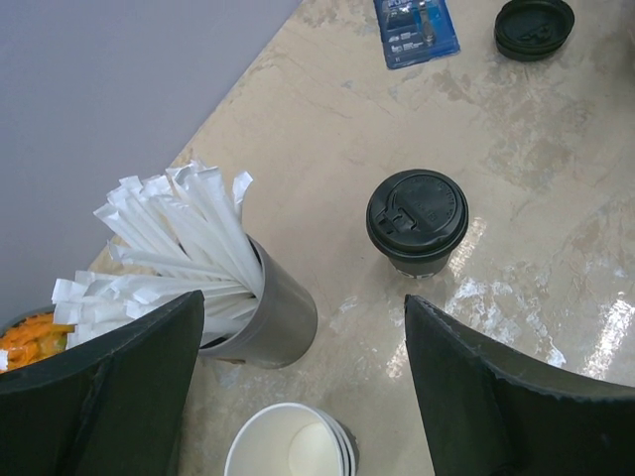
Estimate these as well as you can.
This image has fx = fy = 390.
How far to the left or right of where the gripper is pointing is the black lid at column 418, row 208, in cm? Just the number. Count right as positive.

+9.2

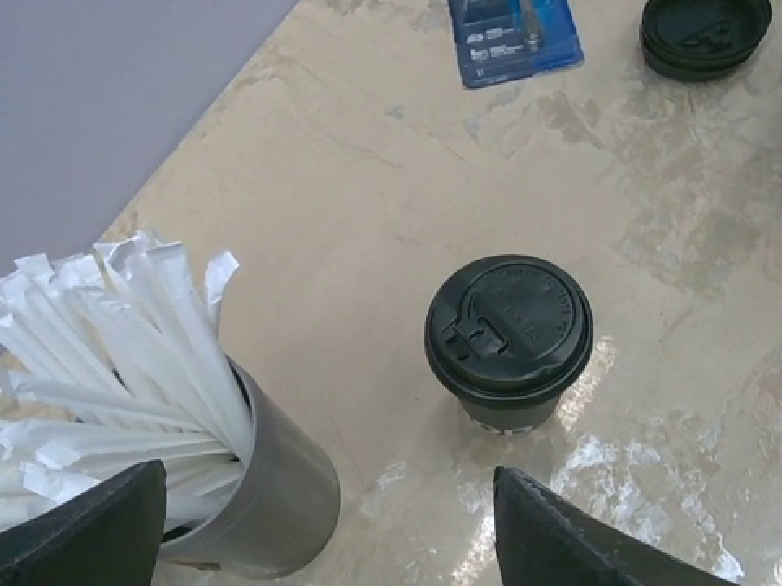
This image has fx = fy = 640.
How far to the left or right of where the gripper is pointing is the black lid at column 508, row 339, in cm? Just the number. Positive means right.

+8.6

